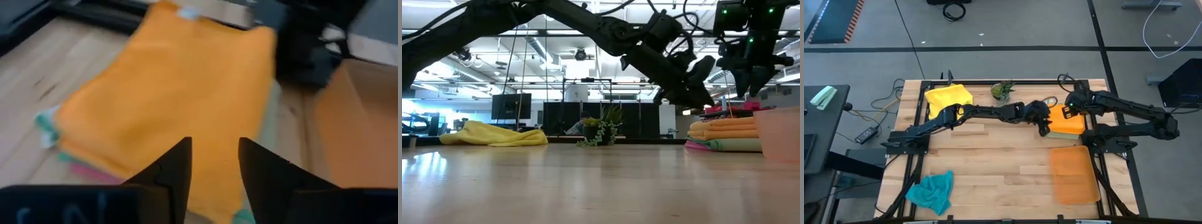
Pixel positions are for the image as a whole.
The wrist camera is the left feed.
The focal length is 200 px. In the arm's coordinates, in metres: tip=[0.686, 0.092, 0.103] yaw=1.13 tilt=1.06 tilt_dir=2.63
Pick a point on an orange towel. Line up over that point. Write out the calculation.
Orange towel: pixel (174, 93)
Where the gripper would land: (205, 184)
Offset right in the picture ≈ -0.030 m
Offset up in the picture ≈ 0.079 m
Picture right, in the arm's axes = (cos(yaw), sin(yaw)) = (cos(1.13), sin(1.13)) = (0.427, 0.904)
Picture up, in the arm's axes = (-sin(yaw), cos(yaw)) = (-0.904, 0.427)
Move = offset right × picture right + offset up × picture up = -0.030 × (0.427, 0.904) + 0.079 × (-0.904, 0.427) = (-0.084, 0.007) m
Target = tip + move = (0.686, 0.092) + (-0.084, 0.007) = (0.602, 0.099) m
Distance to move = √((-0.084)² + 0.007²) = 0.084 m
Lined up to begin with (within 0.02 m)? 0.084 ≥ 0.02, so no
